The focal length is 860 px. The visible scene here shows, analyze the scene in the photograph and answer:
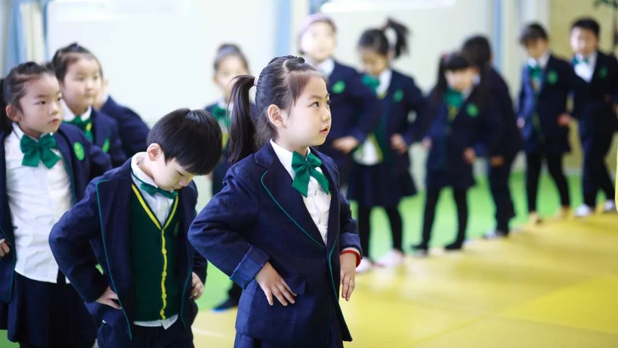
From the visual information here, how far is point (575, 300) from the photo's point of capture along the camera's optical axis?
4582 millimetres

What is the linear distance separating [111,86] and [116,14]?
52cm

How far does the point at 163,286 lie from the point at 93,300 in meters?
0.22

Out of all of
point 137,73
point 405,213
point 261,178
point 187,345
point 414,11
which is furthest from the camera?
point 414,11

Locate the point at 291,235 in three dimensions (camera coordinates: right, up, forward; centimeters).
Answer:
(-5, -17, 239)

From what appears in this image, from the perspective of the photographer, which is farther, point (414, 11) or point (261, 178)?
point (414, 11)

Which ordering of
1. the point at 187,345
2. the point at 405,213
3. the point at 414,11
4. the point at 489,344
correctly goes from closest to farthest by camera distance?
the point at 187,345
the point at 489,344
the point at 405,213
the point at 414,11

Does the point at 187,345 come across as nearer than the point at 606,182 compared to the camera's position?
Yes

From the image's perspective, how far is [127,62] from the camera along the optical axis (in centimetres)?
617

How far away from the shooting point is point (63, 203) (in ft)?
10.7

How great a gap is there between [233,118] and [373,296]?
2356 mm

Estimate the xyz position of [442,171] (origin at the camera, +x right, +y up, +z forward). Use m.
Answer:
(0.90, 0.01, 5.82)

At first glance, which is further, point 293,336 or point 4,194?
point 4,194

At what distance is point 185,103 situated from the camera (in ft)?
21.6

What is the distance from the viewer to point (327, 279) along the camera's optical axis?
2.45 m

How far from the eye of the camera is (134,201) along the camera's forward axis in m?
2.71

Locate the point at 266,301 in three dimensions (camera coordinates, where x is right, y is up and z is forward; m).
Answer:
(-0.12, -0.36, 2.41)

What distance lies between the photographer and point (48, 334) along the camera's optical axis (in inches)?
127

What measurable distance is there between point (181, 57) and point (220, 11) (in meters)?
0.53

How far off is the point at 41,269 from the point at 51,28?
9.51ft

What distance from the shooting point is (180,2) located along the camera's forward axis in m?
6.55

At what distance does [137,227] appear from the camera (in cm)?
272

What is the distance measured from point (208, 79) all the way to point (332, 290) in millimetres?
4496
